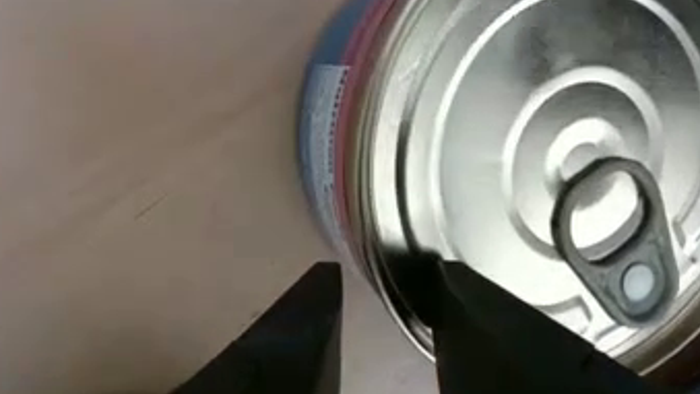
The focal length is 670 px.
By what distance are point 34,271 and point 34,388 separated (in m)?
0.024

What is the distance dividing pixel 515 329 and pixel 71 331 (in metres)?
0.086

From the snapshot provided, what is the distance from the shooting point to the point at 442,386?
8.9 cm

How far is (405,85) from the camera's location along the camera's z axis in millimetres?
101

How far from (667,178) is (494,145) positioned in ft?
0.115

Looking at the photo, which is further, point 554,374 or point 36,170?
point 36,170

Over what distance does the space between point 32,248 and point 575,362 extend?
0.094 meters

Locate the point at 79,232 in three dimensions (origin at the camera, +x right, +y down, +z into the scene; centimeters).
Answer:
(-5.1, 0.7, 12.2)

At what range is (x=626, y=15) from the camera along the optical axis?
0.361ft

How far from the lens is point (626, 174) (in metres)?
0.115

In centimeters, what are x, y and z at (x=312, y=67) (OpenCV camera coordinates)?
(-0.8, -2.6, 13.1)

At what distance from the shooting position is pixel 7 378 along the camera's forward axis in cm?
12.2

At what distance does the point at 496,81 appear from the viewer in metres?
0.105

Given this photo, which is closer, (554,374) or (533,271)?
(554,374)

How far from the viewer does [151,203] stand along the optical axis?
12.6 cm

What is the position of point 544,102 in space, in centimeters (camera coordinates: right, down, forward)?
(3.1, -1.5, 10.8)

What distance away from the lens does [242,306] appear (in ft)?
0.452

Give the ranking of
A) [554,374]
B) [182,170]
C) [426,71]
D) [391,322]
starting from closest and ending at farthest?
[554,374] → [426,71] → [182,170] → [391,322]

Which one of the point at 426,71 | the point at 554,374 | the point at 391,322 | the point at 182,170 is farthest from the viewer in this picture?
the point at 391,322

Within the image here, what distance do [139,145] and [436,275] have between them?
60 mm

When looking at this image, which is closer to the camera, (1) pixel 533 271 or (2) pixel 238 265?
(1) pixel 533 271

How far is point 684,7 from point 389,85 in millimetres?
54

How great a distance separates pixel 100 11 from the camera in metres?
0.115
